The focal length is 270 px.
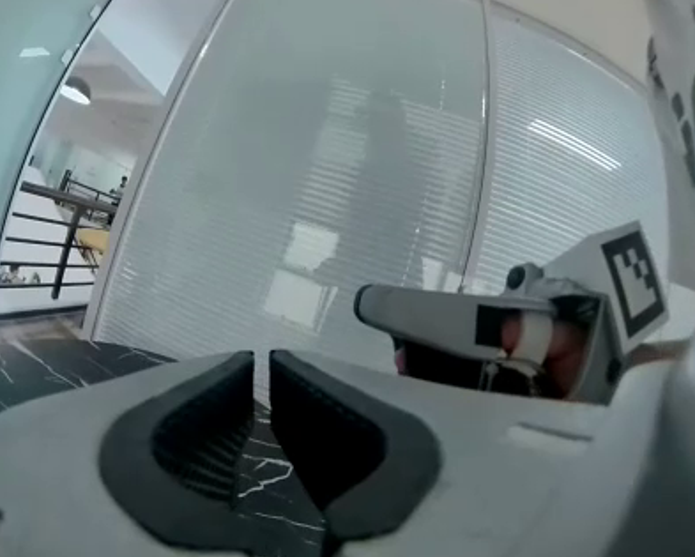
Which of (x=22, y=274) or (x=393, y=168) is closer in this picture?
(x=393, y=168)

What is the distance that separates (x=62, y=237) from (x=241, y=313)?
6.130 ft

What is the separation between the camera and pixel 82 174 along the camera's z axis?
1.48 m

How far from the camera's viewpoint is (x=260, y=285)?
767 mm

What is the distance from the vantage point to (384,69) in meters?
0.77

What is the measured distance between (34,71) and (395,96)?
1.74m

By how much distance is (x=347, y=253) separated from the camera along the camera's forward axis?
2.580ft

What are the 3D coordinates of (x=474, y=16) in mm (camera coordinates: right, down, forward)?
(619, -1012, 795)

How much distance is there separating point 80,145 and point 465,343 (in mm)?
2991

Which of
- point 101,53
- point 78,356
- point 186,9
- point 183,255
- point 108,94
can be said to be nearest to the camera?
point 78,356

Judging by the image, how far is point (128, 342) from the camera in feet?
2.40

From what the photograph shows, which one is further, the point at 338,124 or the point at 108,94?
the point at 108,94

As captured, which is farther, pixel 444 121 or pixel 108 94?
pixel 108 94

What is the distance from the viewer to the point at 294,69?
739 mm

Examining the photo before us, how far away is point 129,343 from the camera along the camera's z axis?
0.73 metres

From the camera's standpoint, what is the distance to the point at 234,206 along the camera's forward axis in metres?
0.74

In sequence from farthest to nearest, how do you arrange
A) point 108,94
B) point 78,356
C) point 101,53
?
point 108,94, point 101,53, point 78,356

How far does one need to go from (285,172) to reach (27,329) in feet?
7.63

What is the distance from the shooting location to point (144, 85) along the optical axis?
1.38 m

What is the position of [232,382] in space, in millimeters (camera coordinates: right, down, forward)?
(-38, 38, 87)

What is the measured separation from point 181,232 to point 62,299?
206.0 cm

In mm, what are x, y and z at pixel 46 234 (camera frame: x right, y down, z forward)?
(-2076, -214, 1098)

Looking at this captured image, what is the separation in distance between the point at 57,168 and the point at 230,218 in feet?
8.01
